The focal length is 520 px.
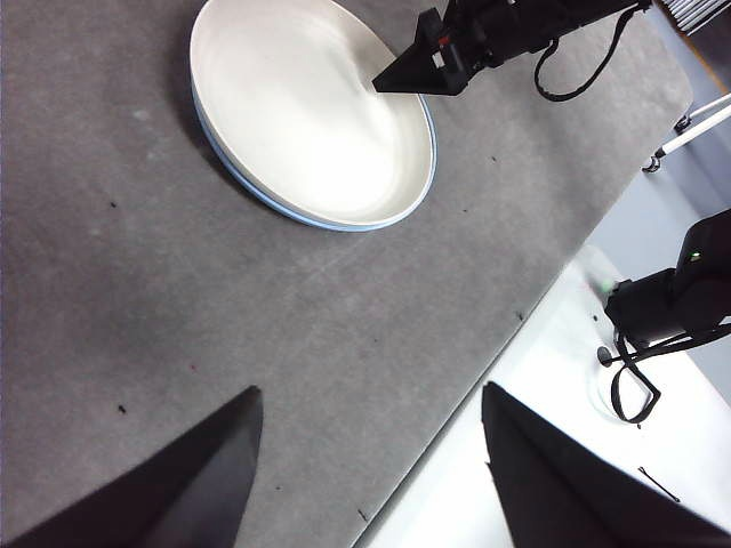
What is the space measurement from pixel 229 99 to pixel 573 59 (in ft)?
1.578

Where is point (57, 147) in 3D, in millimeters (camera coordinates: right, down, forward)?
(-188, -75, 309)

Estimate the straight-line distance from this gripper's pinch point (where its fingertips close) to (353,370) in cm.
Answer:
24.2

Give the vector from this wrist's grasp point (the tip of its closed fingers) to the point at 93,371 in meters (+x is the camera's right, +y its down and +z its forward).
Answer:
(-0.152, 0.023, 0.158)

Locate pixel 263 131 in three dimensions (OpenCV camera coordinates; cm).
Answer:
(-8.1, -10.5, 38.2)

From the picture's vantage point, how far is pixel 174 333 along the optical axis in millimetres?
309

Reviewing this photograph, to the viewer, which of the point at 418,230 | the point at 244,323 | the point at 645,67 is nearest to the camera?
the point at 244,323

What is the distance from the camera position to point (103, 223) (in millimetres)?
308

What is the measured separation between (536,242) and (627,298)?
4.51 inches

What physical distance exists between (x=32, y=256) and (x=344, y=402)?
203 mm

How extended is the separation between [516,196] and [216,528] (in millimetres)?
470

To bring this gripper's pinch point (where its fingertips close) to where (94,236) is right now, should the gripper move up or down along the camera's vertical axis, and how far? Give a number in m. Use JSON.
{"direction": "up", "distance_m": 0.052}

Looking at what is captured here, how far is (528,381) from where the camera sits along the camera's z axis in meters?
0.439

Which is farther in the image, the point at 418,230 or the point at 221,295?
the point at 418,230

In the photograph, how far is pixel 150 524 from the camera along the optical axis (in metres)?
0.072

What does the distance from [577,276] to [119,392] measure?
0.419 meters

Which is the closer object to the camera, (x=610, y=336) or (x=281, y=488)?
(x=281, y=488)

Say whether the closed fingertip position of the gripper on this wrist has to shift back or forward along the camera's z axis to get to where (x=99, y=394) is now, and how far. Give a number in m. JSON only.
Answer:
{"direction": "forward", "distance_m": 0.156}

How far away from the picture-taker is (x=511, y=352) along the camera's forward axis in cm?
44.1

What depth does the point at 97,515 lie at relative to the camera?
0.238ft

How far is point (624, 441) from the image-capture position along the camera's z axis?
47.3cm

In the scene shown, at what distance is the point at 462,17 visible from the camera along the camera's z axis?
1.275 ft

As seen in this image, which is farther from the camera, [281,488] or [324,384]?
[324,384]

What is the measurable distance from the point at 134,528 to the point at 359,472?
28.6 centimetres

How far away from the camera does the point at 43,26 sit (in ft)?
1.084

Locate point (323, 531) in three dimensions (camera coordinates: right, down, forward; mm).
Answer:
(-30, 156, 316)

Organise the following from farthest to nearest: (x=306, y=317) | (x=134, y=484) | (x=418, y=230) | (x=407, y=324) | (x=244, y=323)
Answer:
(x=418, y=230), (x=407, y=324), (x=306, y=317), (x=244, y=323), (x=134, y=484)
